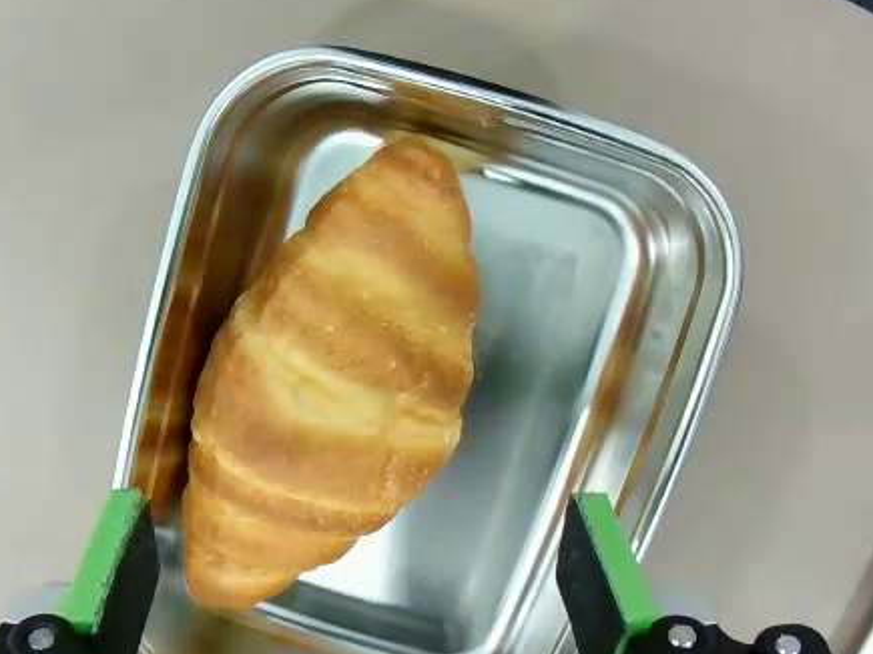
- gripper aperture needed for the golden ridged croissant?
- 6.5 cm
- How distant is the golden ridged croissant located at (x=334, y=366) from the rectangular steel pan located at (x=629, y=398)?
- 8.0 cm
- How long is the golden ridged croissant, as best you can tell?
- 12.1 cm
